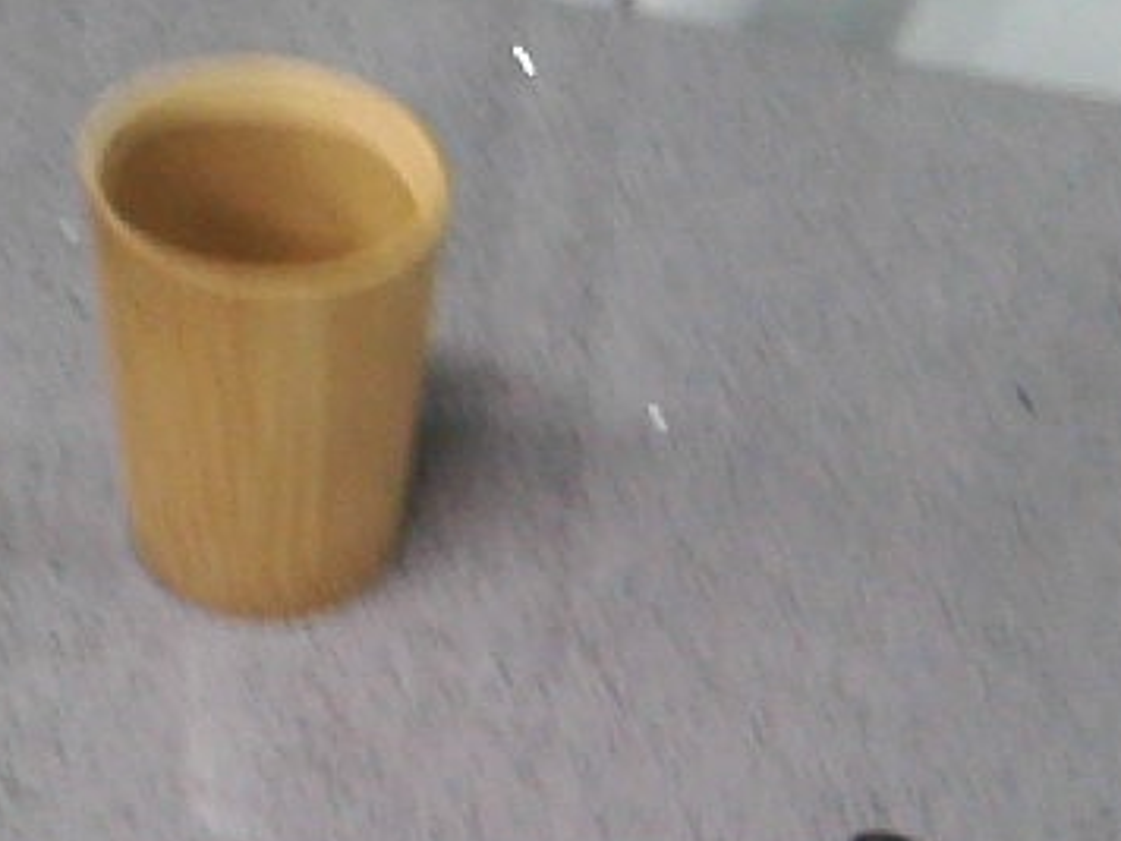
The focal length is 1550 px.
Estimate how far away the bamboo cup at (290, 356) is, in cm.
39.6
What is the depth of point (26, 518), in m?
0.438
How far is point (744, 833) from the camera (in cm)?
39.8
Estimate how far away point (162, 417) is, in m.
0.350
